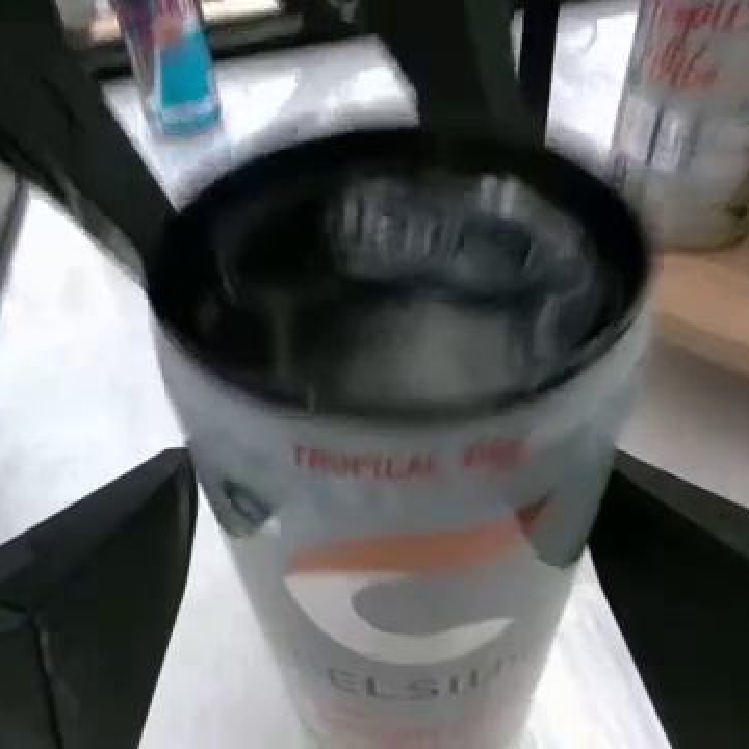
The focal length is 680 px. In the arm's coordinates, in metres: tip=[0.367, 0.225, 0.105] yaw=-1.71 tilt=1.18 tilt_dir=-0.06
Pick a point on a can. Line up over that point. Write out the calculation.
Can: at (406, 417)
Going straight down, the gripper lands at: (434, 712)
Offset right in the picture ≈ 0.004 m
Offset up in the picture ≈ -0.025 m, ignoring height (the point only appears above the landing spot because of the viewpoint)
Picture right, in the arm's axes = (cos(yaw), sin(yaw)) = (cos(-1.71), sin(-1.71)) = (-0.139, -0.990)
Picture up, in the arm's axes = (-sin(yaw), cos(yaw)) = (0.990, -0.139)
Move = offset right × picture right + offset up × picture up = 0.004 × (-0.139, -0.990) + (-0.025) × (0.990, -0.139) = (-0.025, 0.000) m
Goal = tip + move = (0.367, 0.225) + (-0.025, 0.000) = (0.342, 0.225) m
Distance to move = √((-0.025)² + 0.000²) = 0.025 m
Lined up to begin with (within 0.02 m)? 0.025 ≥ 0.02, so no
